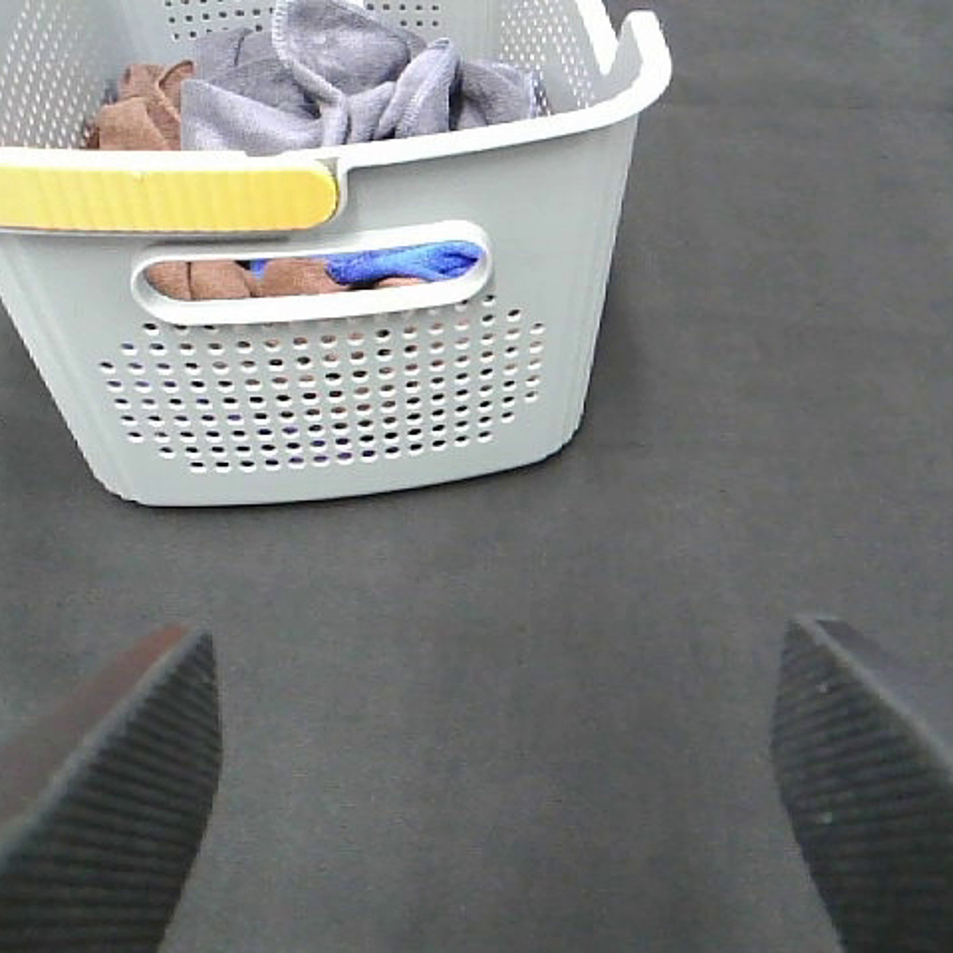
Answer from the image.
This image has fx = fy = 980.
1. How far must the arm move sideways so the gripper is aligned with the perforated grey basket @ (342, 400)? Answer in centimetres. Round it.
left by 6
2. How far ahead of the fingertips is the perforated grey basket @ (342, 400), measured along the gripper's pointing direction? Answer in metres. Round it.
0.27
